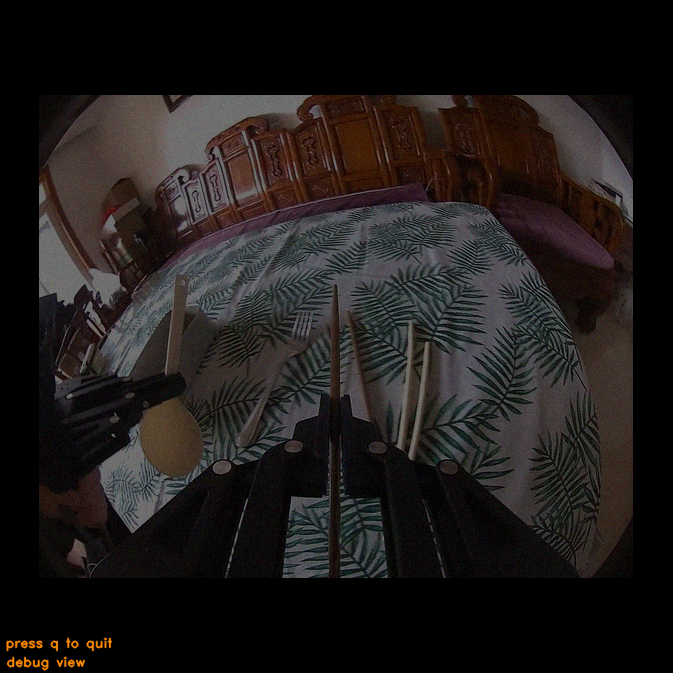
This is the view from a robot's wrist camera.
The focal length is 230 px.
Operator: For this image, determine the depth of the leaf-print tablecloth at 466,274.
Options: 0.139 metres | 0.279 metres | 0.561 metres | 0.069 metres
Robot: 0.279 metres
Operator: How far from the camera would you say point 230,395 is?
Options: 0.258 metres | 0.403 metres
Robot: 0.258 metres
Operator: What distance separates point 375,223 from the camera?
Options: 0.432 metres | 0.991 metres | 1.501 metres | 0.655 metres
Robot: 0.432 metres
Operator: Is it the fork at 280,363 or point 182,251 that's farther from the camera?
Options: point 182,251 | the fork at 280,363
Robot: point 182,251
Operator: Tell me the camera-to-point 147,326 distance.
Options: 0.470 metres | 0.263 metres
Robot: 0.470 metres
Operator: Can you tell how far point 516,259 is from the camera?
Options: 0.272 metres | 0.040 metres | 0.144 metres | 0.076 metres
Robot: 0.272 metres
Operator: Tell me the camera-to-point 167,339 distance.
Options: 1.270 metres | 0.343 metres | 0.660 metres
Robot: 0.343 metres
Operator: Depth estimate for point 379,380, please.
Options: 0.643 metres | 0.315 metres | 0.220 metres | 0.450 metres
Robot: 0.220 metres
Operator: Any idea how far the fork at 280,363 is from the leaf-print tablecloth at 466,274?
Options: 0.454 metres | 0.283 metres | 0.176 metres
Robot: 0.283 metres
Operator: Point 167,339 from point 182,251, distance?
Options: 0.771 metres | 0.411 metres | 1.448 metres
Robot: 1.448 metres
